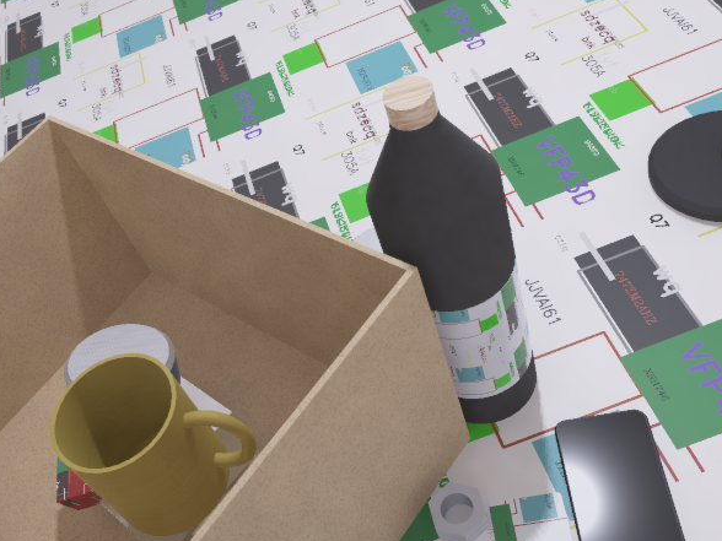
Input: So how far away from us is the bottle at (454,248) in this picture?
Output: Approx. 0.548 meters
Input: So how far away from us is the spot at pixel (462,402) in this picture?
Output: Approx. 0.693 meters
Input: So how far away from us is the nut at (451,499) in this picture?
Output: Approx. 0.666 meters
Input: So how far away from us is the mug at (127,423) in this picture?
Output: Approx. 0.631 meters
Input: So how far away from us is the spot at pixel (271,382) in this picture?
Output: Approx. 0.786 meters
Input: So how far away from us is the spot at pixel (95,455) in this picture?
Output: Approx. 0.606 meters
